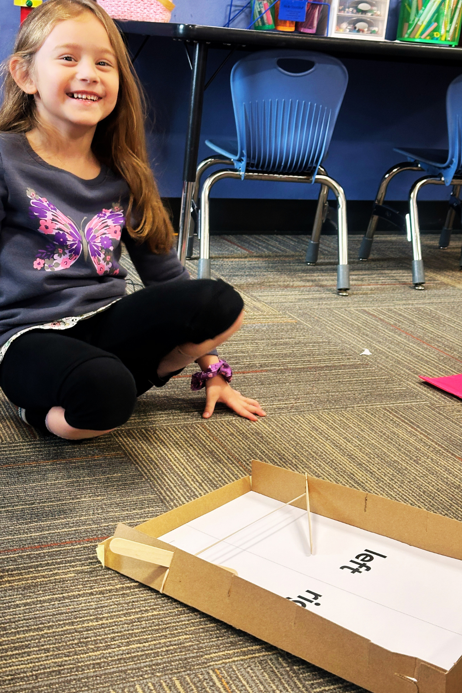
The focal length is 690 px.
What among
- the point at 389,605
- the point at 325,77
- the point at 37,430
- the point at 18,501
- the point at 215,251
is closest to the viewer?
the point at 389,605

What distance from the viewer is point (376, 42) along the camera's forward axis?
1.99 metres

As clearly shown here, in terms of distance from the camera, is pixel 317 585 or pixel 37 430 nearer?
pixel 317 585

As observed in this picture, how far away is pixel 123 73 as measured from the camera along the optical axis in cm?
115

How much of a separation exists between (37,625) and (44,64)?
801mm

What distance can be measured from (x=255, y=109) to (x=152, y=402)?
1059mm

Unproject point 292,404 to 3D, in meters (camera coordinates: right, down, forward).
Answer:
(0.12, 0.11, 1.31)

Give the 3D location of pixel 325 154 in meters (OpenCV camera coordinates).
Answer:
(0.28, -0.57, 2.06)

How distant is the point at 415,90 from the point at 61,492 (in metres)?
2.52

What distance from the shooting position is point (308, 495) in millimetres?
911

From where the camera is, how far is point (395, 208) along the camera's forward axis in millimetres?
3031

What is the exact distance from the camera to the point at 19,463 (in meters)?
1.02

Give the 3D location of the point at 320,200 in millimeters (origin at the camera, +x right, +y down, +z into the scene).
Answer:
(306, -499, 2365)

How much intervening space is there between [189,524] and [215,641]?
18cm

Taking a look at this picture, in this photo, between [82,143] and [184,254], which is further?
[184,254]

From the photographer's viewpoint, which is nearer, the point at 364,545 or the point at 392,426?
the point at 364,545

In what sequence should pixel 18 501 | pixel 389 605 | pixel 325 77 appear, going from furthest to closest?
pixel 325 77
pixel 18 501
pixel 389 605

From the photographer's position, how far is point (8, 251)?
1.05 metres

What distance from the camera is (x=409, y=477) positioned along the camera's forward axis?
107cm

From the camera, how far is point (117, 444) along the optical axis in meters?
1.11

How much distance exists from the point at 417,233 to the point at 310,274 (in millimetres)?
370

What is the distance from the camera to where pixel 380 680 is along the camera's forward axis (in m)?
0.62

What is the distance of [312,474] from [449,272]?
161cm
